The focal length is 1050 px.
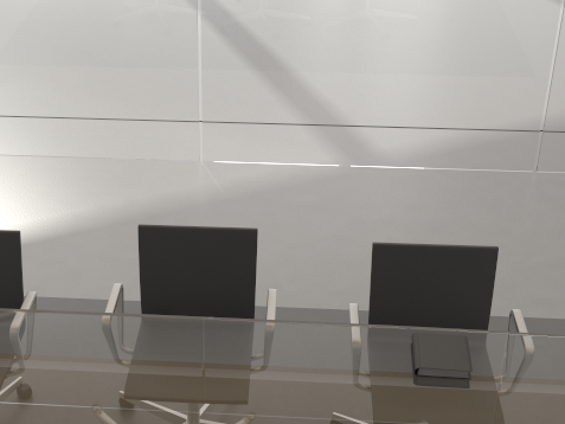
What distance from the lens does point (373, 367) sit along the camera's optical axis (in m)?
3.09

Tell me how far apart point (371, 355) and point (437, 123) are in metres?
2.96

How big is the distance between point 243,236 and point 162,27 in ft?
7.68

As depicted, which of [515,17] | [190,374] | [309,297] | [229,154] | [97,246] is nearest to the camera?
[190,374]

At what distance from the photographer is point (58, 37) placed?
18.8ft

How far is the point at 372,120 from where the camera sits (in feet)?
19.3

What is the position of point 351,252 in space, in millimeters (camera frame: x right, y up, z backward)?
(332, -201, -5149)

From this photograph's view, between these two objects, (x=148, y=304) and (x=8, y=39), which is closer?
(x=148, y=304)

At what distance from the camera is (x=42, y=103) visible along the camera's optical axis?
19.4ft

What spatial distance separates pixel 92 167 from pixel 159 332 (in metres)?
2.88

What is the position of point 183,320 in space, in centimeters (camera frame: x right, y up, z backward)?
(-31, -34, -328)

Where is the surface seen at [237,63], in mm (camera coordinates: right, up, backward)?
(-248, 806, -5763)

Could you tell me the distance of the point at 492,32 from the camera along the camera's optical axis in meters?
5.65

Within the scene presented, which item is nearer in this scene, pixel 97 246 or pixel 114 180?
pixel 97 246

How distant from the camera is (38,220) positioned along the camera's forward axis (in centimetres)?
536

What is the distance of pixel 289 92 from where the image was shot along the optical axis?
583cm

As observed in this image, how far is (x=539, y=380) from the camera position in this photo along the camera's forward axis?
10.0 ft

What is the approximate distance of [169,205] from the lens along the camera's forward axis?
5546mm

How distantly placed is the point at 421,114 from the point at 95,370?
328 cm

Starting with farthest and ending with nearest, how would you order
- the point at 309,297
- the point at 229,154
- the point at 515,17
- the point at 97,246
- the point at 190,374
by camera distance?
1. the point at 229,154
2. the point at 515,17
3. the point at 97,246
4. the point at 309,297
5. the point at 190,374

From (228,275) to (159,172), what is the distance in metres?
2.30

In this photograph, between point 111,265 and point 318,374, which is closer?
point 318,374

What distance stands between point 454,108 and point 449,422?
10.6 feet
